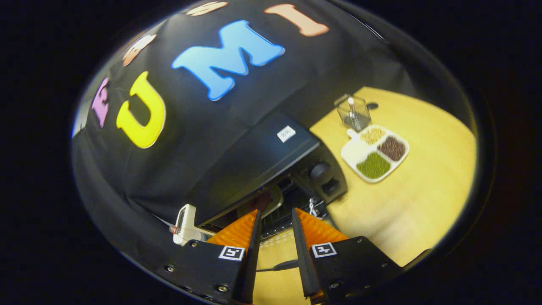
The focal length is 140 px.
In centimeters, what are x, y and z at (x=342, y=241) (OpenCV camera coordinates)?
(4.5, 6.2, 6.2)

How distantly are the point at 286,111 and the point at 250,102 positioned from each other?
145mm

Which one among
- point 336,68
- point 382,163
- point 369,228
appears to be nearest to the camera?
point 369,228

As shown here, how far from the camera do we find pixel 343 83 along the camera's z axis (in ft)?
1.54

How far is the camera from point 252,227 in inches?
3.94

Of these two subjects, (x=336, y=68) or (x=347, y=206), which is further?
(x=336, y=68)

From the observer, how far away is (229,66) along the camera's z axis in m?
0.37

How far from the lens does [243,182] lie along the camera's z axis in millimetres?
241

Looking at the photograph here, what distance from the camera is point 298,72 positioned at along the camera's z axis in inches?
16.84

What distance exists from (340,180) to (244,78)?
1.565 ft

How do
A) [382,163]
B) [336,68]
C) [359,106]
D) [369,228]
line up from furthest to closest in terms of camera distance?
[336,68] > [359,106] > [382,163] > [369,228]

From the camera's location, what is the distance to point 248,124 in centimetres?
51.1

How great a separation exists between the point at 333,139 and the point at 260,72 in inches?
14.93

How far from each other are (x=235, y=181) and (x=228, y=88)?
0.38 m

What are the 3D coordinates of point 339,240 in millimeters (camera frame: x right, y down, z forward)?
(44, 62, 63)

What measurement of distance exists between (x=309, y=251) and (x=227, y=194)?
8.73 inches

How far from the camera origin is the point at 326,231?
0.08 metres

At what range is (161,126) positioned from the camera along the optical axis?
1.320 feet

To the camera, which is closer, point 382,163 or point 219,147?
point 382,163

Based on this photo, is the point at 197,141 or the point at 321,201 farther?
the point at 197,141

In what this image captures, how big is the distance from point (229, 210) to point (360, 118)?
447 mm

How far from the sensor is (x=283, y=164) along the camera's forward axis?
198mm

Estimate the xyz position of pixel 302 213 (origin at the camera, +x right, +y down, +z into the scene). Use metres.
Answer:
(0.030, 0.063, 0.118)
